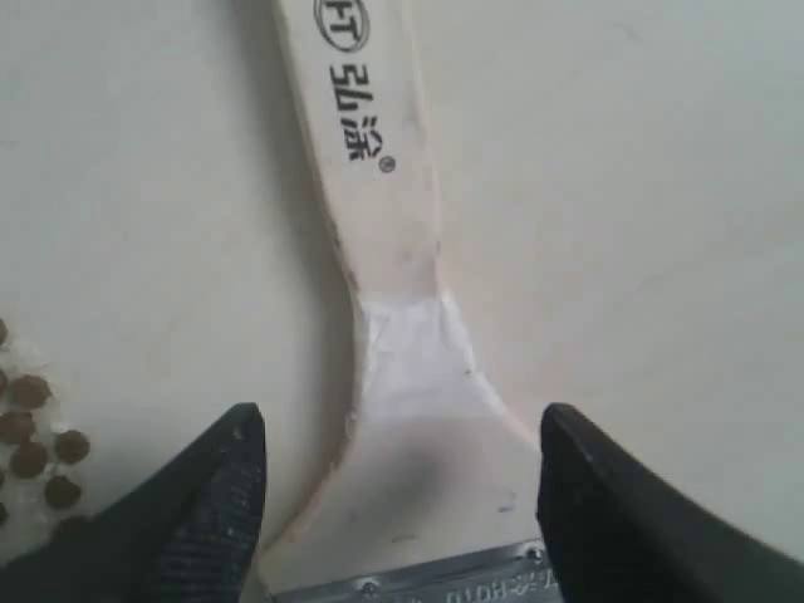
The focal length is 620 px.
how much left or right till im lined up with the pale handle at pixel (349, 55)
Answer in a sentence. Measured left/right from the fingertips, the pale handle sits 1.1 centimeters left.
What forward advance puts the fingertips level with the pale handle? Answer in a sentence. The approach-axis offset between the TCP and the pale handle is 2.8 centimeters.
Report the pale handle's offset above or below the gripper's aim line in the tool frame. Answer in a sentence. Viewed through the wrist-mounted camera, the pale handle is displaced vertically from the gripper's boresight by 7.2 centimeters up.
